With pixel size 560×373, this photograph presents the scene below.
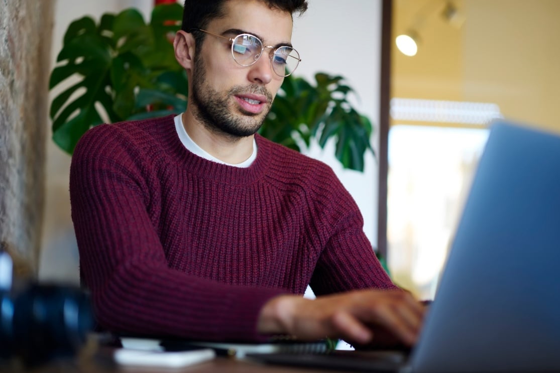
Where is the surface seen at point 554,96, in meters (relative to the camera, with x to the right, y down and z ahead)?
(1.56, -0.51, 3.80)

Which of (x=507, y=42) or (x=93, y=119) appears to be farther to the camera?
(x=507, y=42)

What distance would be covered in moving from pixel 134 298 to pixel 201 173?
584mm

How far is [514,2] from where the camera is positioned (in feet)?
12.3

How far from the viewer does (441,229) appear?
11.7 ft

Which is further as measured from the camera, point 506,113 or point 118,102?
point 506,113

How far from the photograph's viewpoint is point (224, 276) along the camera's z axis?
140 centimetres

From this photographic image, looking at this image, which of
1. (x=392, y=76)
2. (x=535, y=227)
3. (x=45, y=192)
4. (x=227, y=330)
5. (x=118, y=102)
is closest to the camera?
(x=535, y=227)

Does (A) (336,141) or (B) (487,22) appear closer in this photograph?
(A) (336,141)

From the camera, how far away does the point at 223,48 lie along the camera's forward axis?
60.3 inches

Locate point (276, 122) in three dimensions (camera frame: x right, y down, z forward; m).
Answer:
(-0.01, -0.23, 2.44)

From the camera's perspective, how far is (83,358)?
596mm

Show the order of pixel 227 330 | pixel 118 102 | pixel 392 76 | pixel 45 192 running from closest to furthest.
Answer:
1. pixel 227 330
2. pixel 118 102
3. pixel 45 192
4. pixel 392 76

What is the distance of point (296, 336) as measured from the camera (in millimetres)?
808

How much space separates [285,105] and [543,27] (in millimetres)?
2124

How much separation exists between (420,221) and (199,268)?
7.65ft

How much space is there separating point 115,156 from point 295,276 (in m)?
0.48

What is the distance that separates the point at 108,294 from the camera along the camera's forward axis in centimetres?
94

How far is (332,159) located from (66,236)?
1253 mm

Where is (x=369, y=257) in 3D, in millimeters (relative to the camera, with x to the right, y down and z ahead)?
(198, 158, 1483)

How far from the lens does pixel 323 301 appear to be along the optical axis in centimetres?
78

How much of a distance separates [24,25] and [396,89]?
2.09 m

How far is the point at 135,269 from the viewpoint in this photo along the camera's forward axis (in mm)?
938
